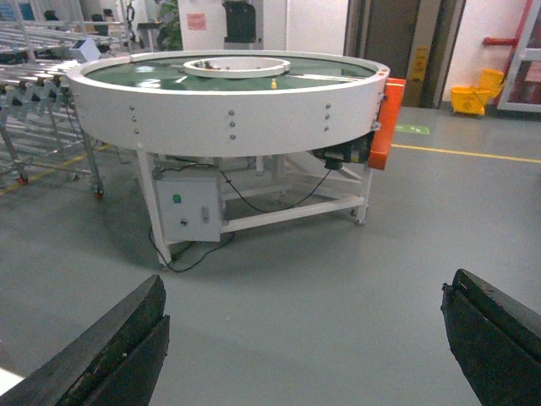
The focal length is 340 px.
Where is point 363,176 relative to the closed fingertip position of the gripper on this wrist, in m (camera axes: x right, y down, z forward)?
(0.463, -0.208, 1.766)

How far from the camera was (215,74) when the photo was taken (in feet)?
5.545

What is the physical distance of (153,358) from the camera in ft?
0.302

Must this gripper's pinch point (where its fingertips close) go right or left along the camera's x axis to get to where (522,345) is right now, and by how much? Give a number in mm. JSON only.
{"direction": "right", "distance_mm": 45}

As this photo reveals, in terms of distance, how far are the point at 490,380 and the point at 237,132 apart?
1232mm

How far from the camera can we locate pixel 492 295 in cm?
9.1

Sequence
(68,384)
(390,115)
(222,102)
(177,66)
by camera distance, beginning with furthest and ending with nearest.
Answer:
(177,66)
(390,115)
(222,102)
(68,384)

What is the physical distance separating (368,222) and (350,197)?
213 mm

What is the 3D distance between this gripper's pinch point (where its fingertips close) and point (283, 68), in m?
1.920

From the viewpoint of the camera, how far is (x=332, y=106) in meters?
1.338

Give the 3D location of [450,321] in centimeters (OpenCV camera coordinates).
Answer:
(5.5, 3.6, 10.9)

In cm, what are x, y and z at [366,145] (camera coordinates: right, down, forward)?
(42.6, -30.9, 163.8)

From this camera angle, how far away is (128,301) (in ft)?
0.267

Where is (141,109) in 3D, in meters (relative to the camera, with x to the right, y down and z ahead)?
(-0.496, -0.369, 1.248)

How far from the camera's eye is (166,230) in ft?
5.000

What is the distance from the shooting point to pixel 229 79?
1685 millimetres

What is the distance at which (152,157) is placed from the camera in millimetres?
1431

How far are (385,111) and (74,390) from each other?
5.610 ft

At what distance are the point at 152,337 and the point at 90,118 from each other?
5.188 feet

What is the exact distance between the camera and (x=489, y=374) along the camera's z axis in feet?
0.270

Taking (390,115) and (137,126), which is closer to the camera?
(137,126)

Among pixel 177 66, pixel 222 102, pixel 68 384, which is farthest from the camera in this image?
pixel 177 66

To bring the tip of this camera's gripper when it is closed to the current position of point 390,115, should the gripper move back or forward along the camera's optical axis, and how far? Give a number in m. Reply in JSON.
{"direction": "forward", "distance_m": 1.497}

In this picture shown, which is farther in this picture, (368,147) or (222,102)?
(368,147)

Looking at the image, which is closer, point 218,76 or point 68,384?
point 68,384

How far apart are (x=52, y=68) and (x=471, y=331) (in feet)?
8.371

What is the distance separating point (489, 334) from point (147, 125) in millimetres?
1349
